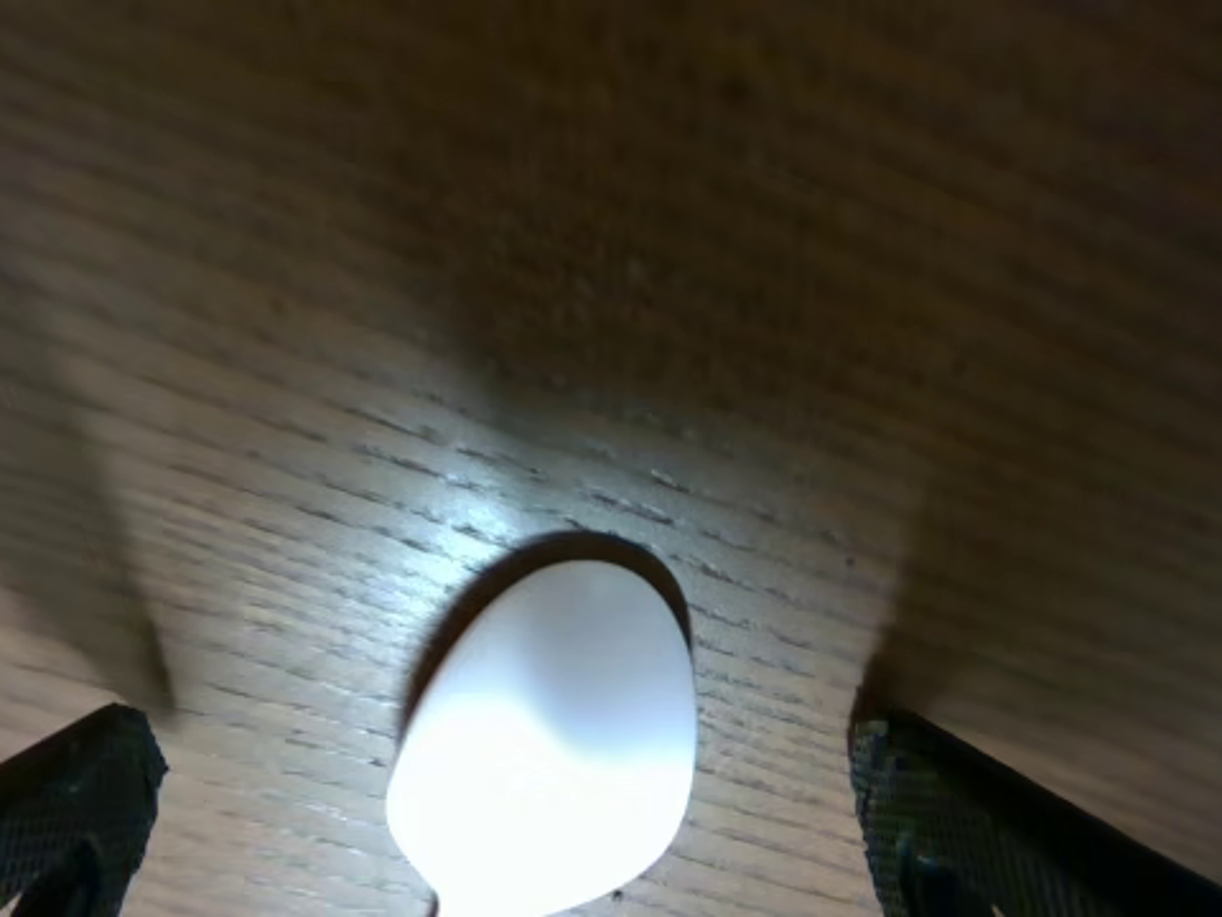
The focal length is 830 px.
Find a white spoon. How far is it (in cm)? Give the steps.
Pixel: (543, 767)
Endpoints: (403, 738), (696, 738)
Size in pixels = 696 - 403 = 293 px
Physical size ~ 3.3 cm
Depth = focal length * physical size / size in pixels = 830 * 3.3 / 293 = 9.3 cm
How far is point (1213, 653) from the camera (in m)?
0.090
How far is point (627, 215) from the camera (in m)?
0.070
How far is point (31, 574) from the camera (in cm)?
9.2
